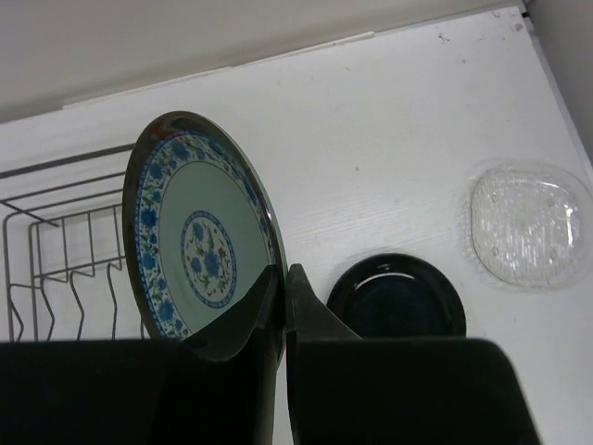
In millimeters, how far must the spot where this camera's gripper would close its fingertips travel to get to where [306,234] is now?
278

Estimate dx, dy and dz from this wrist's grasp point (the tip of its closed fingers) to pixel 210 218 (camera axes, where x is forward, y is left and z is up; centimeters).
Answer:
(3.3, 3.8, 2.3)

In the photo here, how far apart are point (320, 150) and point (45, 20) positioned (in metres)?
0.312

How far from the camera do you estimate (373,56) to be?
46.9 cm

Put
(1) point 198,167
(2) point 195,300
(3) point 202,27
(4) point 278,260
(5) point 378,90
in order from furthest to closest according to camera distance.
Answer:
(5) point 378,90, (3) point 202,27, (2) point 195,300, (1) point 198,167, (4) point 278,260

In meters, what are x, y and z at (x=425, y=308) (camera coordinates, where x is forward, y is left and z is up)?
(0.394, -0.138, -0.090)

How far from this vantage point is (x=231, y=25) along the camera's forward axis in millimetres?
425

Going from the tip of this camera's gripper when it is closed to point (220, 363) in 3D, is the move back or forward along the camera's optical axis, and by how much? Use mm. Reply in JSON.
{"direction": "back", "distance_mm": 106}

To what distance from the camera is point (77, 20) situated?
1.206 feet

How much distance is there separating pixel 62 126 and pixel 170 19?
20.3 centimetres

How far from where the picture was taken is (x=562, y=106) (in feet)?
1.489

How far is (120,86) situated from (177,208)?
367 millimetres

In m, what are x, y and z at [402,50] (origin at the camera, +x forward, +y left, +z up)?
(0.470, -0.135, 0.226)

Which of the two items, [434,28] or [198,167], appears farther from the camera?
[434,28]

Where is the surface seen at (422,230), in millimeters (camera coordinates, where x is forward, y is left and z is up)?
(424, -143, -6)

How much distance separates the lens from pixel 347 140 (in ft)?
1.469

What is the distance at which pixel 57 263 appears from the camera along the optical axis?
1.412 ft

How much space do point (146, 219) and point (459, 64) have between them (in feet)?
1.432

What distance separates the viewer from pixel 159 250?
211mm

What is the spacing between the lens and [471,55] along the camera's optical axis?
0.466m

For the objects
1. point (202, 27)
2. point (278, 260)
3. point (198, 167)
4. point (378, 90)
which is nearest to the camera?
point (278, 260)

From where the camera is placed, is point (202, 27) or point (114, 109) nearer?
point (202, 27)

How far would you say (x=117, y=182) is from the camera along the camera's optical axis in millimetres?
448

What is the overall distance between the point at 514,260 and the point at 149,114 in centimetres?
47.5

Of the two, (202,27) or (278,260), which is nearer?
(278,260)

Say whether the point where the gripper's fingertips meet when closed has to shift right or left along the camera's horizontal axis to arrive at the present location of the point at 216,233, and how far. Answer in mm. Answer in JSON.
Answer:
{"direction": "left", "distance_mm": 35}

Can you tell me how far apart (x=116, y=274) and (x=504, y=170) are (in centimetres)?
47.5
